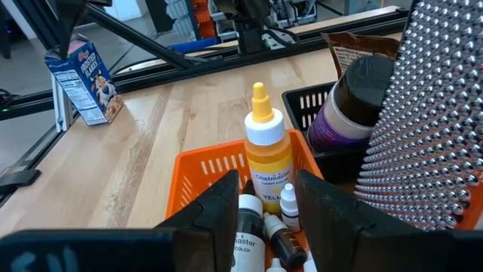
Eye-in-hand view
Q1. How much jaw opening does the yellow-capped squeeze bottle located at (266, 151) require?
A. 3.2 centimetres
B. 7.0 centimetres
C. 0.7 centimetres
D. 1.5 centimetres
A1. A

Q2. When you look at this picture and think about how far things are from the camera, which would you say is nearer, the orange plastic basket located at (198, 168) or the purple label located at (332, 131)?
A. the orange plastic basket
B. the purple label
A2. B

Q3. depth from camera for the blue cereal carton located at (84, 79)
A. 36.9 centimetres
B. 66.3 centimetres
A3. A

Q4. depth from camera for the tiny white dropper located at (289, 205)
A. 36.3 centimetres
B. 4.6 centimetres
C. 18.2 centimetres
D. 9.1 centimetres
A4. C

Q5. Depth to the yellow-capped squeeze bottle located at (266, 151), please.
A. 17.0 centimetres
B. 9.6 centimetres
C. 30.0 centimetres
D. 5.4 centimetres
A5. A

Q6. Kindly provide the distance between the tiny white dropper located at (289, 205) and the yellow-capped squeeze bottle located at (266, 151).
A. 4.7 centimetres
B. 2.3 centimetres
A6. A

